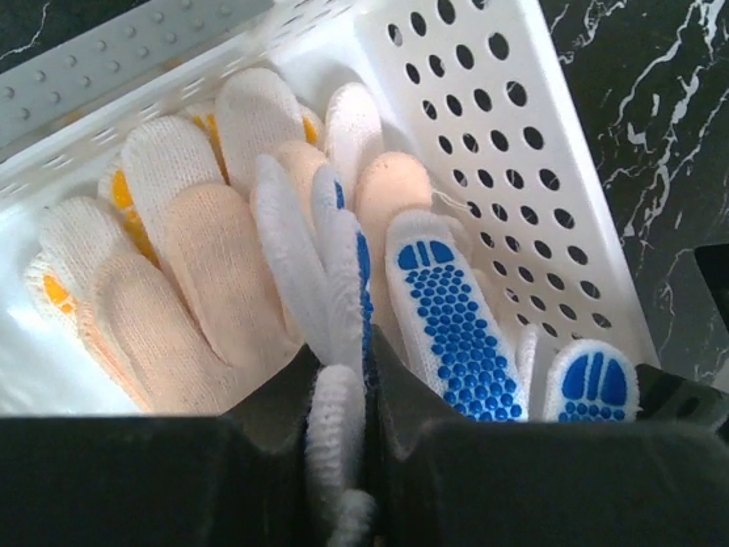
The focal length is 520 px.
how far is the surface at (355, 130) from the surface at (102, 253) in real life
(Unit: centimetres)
Around 10.0 cm.
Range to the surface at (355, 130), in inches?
Around 7.7 in.
